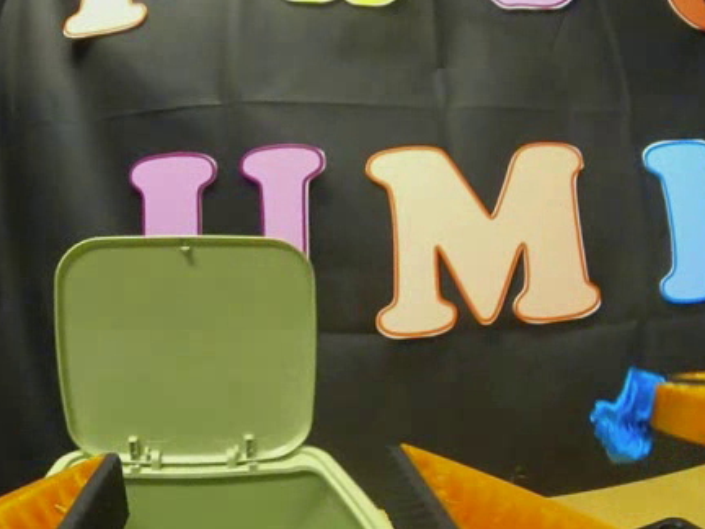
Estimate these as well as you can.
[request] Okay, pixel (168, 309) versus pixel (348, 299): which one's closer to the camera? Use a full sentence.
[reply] Between pixel (348, 299) and pixel (168, 309), the nearer to the camera turns out to be pixel (168, 309).
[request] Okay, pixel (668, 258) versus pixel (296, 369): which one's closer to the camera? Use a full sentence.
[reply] Between pixel (296, 369) and pixel (668, 258), the nearer to the camera turns out to be pixel (296, 369).
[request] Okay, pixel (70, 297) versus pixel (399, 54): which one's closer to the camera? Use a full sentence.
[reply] Between pixel (399, 54) and pixel (70, 297), the nearer to the camera turns out to be pixel (70, 297).
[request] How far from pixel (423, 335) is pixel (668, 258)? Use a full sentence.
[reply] The segment joining pixel (668, 258) and pixel (423, 335) has a length of 41.6 cm.
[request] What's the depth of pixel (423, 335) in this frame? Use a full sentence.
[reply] The depth of pixel (423, 335) is 73.5 cm.
